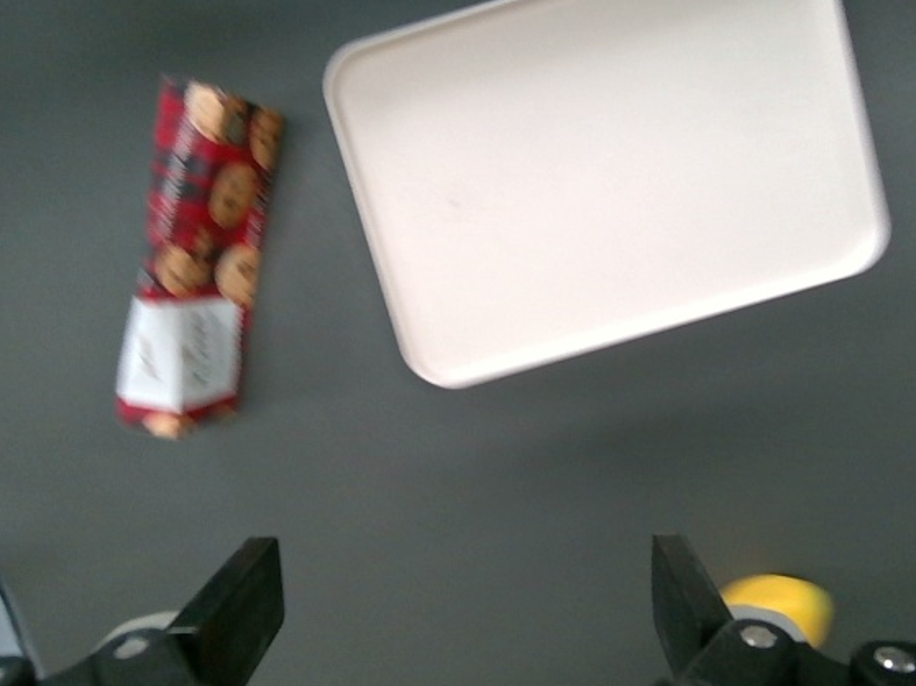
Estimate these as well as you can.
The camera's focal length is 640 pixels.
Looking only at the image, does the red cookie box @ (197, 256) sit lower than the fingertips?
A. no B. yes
A.

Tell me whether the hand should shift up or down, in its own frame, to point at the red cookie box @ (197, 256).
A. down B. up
B.

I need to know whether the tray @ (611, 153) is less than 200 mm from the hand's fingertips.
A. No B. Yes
A.

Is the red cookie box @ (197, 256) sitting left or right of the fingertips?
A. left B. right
A.

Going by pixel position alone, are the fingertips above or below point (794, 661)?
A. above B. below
A.

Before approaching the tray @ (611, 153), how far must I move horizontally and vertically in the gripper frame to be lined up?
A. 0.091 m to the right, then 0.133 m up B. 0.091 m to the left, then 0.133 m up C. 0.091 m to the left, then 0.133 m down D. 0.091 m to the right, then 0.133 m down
A.

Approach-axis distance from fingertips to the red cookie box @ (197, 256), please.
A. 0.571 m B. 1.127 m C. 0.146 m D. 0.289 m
D.

